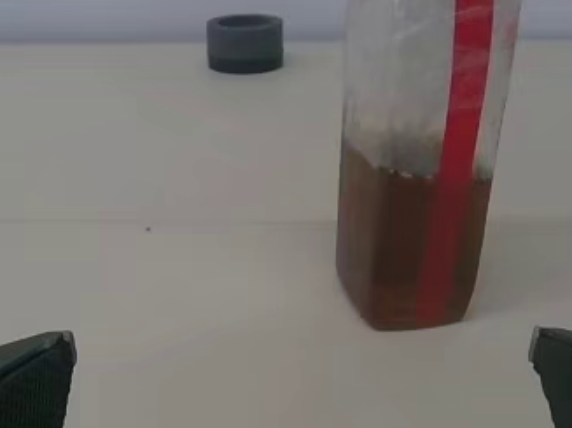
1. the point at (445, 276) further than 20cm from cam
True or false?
true
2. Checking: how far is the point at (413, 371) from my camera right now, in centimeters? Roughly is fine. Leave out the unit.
24
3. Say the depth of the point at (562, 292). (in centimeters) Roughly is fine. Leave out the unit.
28
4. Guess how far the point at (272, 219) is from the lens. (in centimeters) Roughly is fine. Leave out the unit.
34
